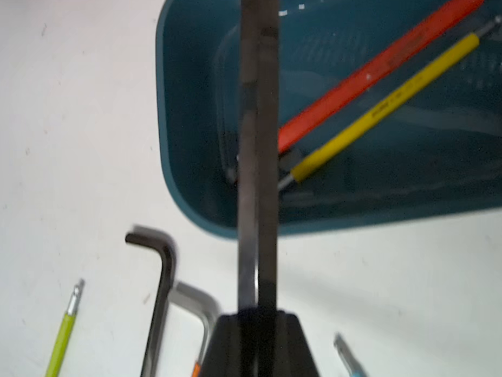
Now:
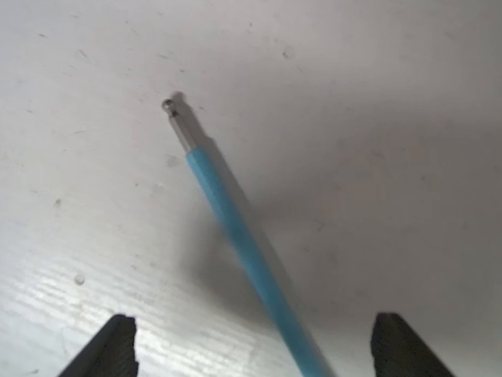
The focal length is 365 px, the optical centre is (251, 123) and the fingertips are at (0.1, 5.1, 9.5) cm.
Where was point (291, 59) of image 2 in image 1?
[401, 316]
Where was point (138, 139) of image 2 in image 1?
[320, 363]
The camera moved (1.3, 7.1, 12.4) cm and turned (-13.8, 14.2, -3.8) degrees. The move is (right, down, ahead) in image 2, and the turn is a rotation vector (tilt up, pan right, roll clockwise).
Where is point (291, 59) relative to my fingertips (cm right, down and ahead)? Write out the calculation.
In image 1: (401, 316)
Lens distortion: small, but non-square pixels can throw off triangulation
Depth by eye ~ 11.7 cm
Right of the camera ~ 1.3 cm
Down from the camera ~ -1.9 cm
Offset = (right, down, depth) - fingertips = (1.3, -1.9, 11.7) - (0.1, 5.1, 9.5) = (1.2, -7.0, 2.2) cm
Between the fingers? no
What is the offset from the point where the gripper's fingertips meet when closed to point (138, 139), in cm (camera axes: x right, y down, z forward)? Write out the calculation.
In image 1: (320, 363)
Lens distortion: small, but non-square pixels can throw off triangulation
Depth by eye ~ 11.9 cm
Right of the camera = (x - centre x) * depth / focal length = (138 - 251) * 11.9 / 365 = -3.7 cm
Down from the camera = (y - centre y) * depth / focal length = (139 - 123) * 11.9 / 365 = 0.5 cm
Offset = (right, down, depth) - fingertips = (-3.7, 0.5, 11.9) - (0.1, 5.1, 9.5) = (-3.8, -4.6, 2.4) cm
Between the fingers? no
